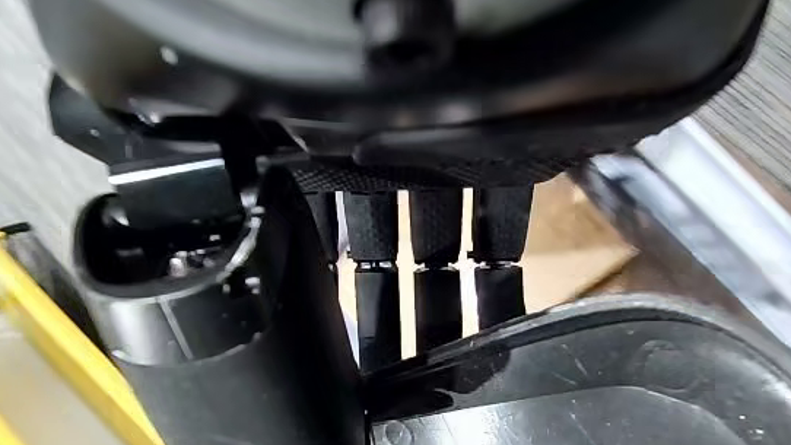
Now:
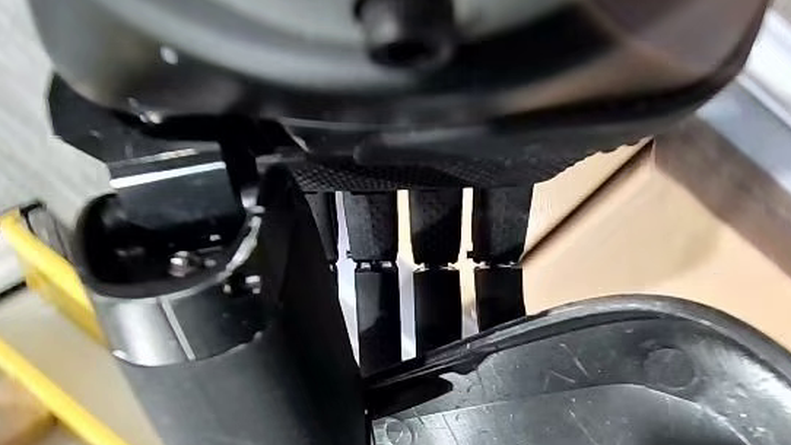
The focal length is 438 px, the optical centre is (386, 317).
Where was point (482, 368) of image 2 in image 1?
moved
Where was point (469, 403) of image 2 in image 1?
moved
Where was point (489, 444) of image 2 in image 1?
moved
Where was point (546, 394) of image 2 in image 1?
moved
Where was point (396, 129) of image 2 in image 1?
on the gripper
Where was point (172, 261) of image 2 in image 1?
on the gripper
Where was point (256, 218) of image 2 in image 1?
on the gripper
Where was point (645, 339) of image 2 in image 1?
moved
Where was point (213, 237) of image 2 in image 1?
on the gripper
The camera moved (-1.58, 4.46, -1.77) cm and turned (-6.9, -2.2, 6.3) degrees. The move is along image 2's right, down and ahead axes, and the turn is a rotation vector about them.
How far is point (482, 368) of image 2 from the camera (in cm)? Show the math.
Same point in image 1: it moved, so can't triangulate
Depth ≈ 7.8 cm
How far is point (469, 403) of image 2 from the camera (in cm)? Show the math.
Same point in image 1: it moved, so can't triangulate
Depth ≈ 8.2 cm
